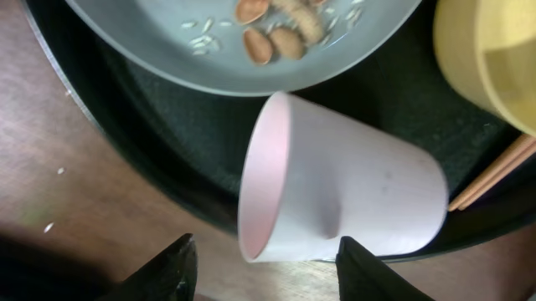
1. In the camera's view, which way, right or left, should the chopstick at [520, 150] be pushed to move it away from the gripper?
right
2. Dragging the chopstick at [520, 150] to the left in the image: away from the centre or toward the centre?
toward the centre
